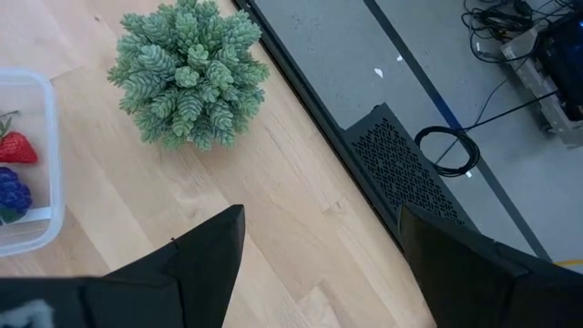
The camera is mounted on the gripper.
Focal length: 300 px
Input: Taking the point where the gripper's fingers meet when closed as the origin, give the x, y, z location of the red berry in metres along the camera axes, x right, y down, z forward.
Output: -0.285, -0.036, 0.181
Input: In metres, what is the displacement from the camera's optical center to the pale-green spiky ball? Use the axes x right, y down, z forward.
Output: -0.087, -0.076, 0.241
